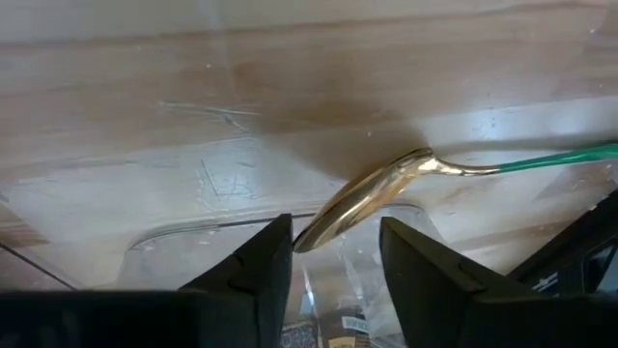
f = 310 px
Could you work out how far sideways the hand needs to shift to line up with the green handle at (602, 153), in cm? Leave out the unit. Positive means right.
13.0
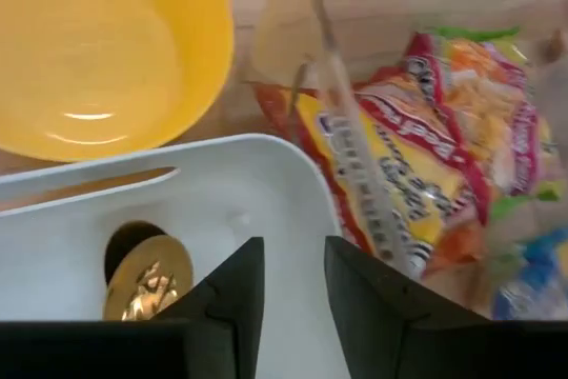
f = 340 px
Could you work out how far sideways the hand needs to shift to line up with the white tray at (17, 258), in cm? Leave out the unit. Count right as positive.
-11.2
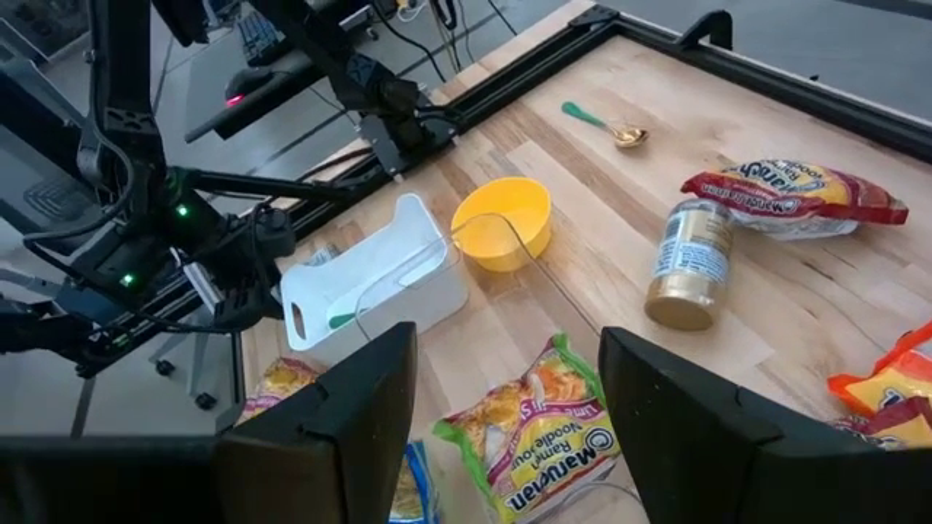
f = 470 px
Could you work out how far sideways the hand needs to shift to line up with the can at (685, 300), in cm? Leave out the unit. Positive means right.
16.7
